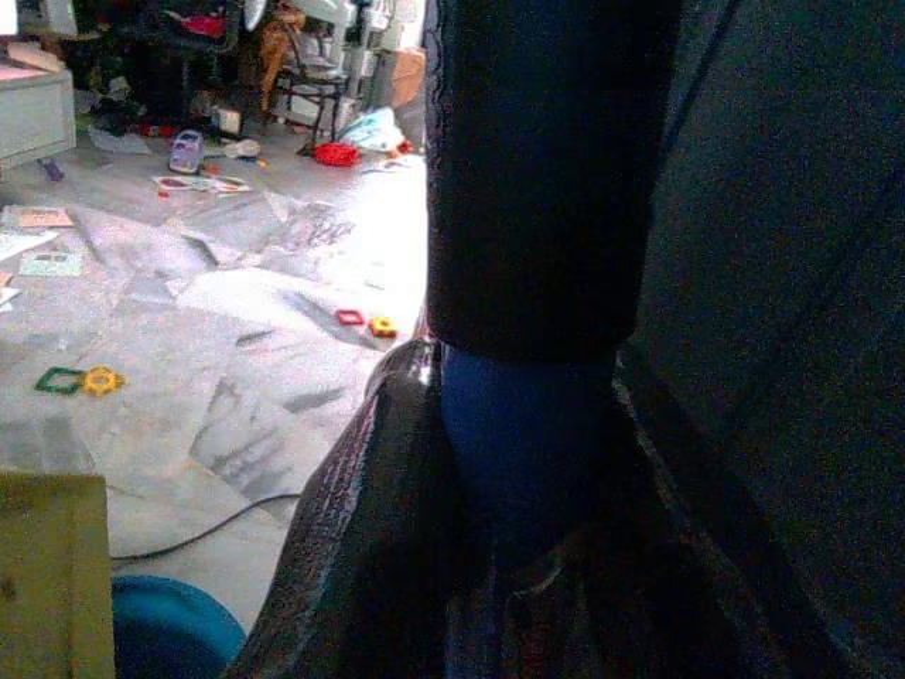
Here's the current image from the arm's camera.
- Tell me how far into the scene the blue handle @ (530, 440) sits, measured from the camera. No need to be exact.
- 6 cm.
